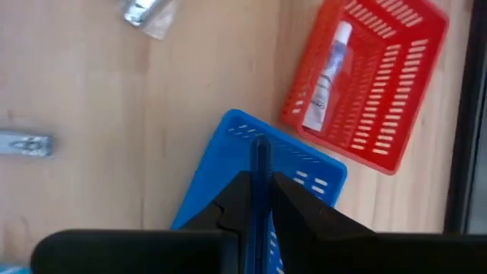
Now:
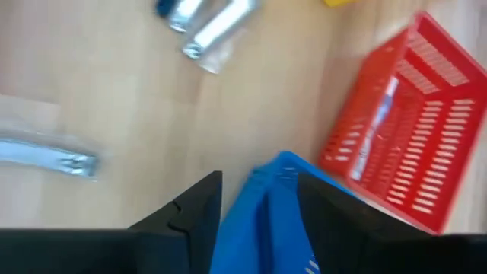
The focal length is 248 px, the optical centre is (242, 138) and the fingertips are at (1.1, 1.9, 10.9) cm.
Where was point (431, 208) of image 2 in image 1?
[388, 149]
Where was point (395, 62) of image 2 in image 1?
[341, 6]
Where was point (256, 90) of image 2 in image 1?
[207, 53]
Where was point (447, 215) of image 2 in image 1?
[402, 152]
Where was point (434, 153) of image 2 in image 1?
[392, 97]
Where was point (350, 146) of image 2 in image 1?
[303, 97]
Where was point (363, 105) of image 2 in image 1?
[314, 55]
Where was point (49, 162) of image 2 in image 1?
[2, 147]
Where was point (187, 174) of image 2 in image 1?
[149, 145]
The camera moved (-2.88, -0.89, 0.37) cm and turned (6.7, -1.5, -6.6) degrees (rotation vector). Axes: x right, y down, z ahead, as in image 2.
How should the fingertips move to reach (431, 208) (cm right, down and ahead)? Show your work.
Match in image 1: (388, 149)
Lens distortion: small
Without the rotation = (388, 149) rotated by (-6.7, 1.5, 6.6) degrees = (395, 196)
Disparity in x = 395 − 431 = -36 px
Pixels from centre = 395 − 242 = 153 px
Depth = (focal length × move right − pixels from centre × move ahead) / disparity = (248 × (-2.88) − 153 × 0.37) / (-36) = (-714.24 − 56.61) / (-36) = -770.85 / (-36) = 21.4 cm
Right of the camera ≈ 16.6 cm
Down from the camera ≈ 6.1 cm
From the fingertips = (right, down, depth) − fingertips = (16.6, 6.1, 21.4) − (1.1, 1.9, 10.9) = (15.5, 4.2, 10.5) cm
Is that point where the fingertips would close? no
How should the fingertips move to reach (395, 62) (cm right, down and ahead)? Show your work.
Match in image 1: (341, 6)
Lens distortion: small
Without the rotation = (341, 6) rotated by (-6.7, 1.5, 6.6) degrees = (356, 52)
Disparity in x = 356 − 395 = -39 px
Pixels from centre = 356 − 242 = 114 px
Depth = (focal length × move right − pixels from centre × move ahead) / disparity = (248 × (-2.88) − 114 × 0.37) / (-39) = (-714.24 − 42.18) / (-39) = -756.42 / (-39) = 19.4 cm
Right of the camera = (x − centre x) × depth / focal length = (395 − 242) × 19.4 / 248 = 12.0 cm
Down from the camera = (y − centre y) × depth / focal length = (62 − 138) × 19.4 / 248 = -5.9 cm
From the fingertips = (right, down, depth) − fingertips = (12.0, -5.9, 19.4) − (1.1, 1.9, 10.9) = (10.9, -7.8, 8.5) cm
Is that point where the fingertips would close? no
